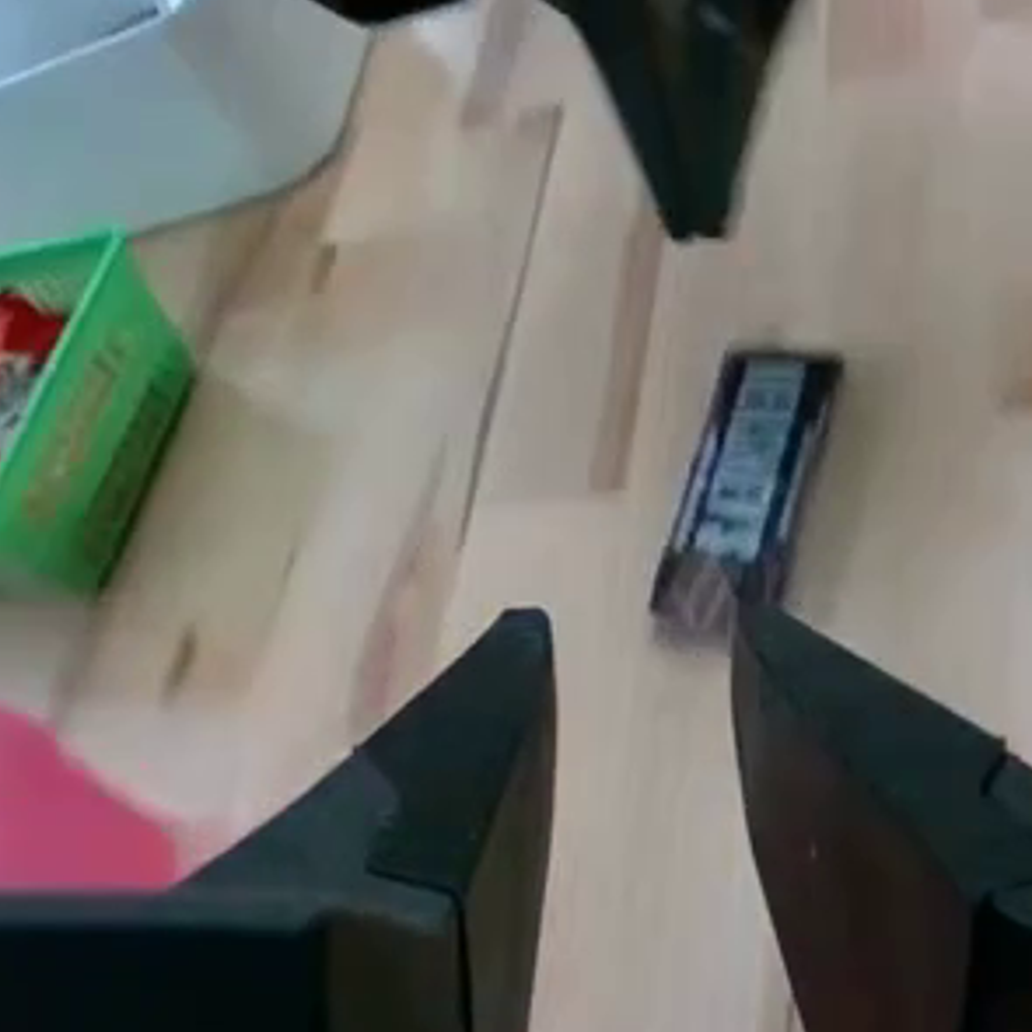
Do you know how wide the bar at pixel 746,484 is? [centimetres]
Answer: Approximately 2.6 centimetres
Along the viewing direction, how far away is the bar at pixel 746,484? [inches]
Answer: Approximately 10.1 inches
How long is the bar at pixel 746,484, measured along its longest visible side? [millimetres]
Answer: Approximately 72 millimetres
